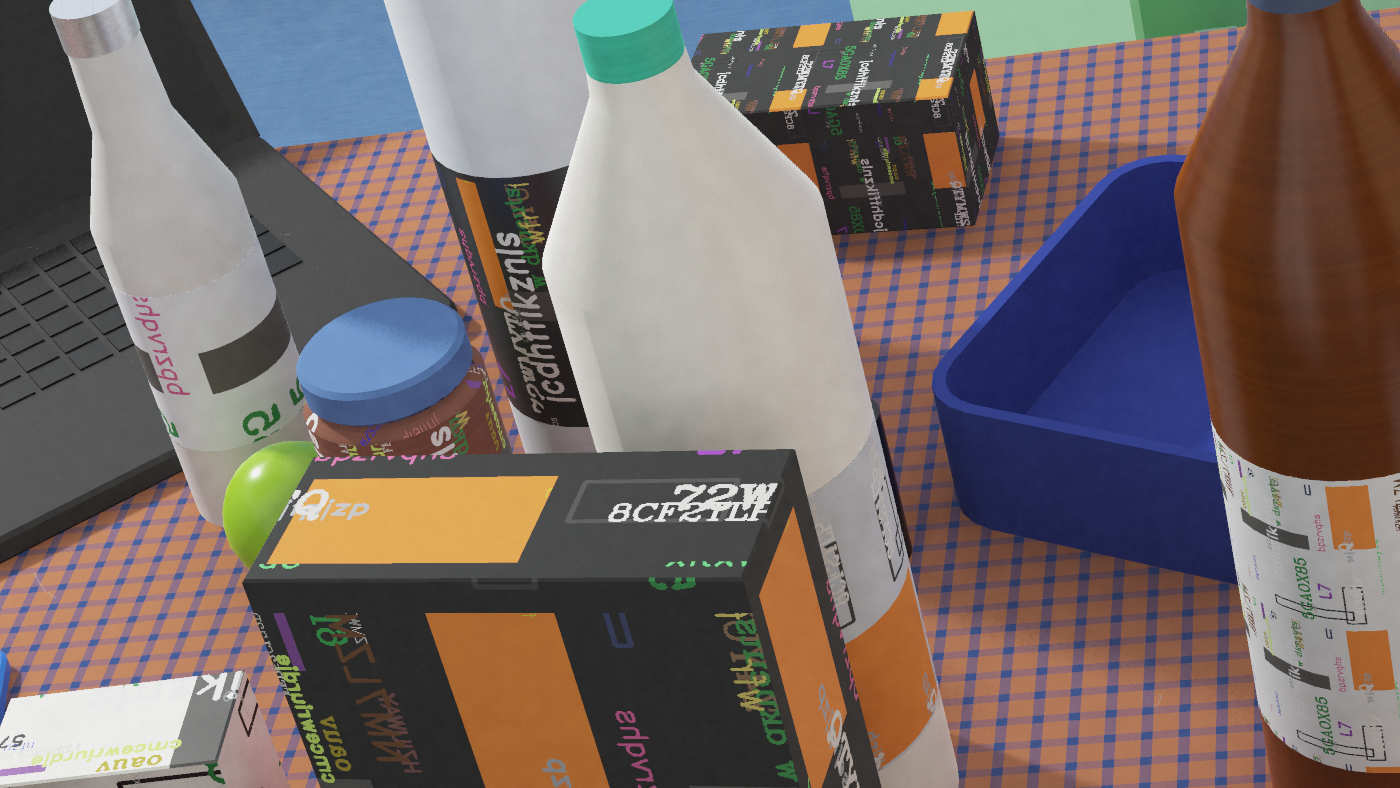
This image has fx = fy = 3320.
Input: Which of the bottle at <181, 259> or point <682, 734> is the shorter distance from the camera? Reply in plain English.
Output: When the bottle at <181, 259> and point <682, 734> are compared by distance to the camera, the closer is point <682, 734>.
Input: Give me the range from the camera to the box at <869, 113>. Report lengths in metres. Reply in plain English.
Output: The camera sees the box at <869, 113> at a depth of 1.39 metres.
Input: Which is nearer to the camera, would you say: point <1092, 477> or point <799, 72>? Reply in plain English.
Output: Between point <1092, 477> and point <799, 72>, the one more in the foreground is point <1092, 477>.
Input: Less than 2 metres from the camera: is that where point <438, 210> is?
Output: Yes
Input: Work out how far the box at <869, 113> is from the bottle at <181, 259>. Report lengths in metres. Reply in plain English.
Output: Measured point to point, the box at <869, 113> and the bottle at <181, 259> are 0.30 metres apart.
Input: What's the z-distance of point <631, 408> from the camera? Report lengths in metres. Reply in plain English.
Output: Point <631, 408> appears at a camera distance of 1.00 metres.
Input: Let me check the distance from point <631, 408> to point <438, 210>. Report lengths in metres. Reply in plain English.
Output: The 3D distance between point <631, 408> and point <438, 210> comes to 0.54 metres.
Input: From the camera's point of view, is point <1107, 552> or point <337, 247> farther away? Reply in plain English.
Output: Checking point <337, 247> against point <1107, 552>, the farther from the camera turns out to be point <337, 247>.
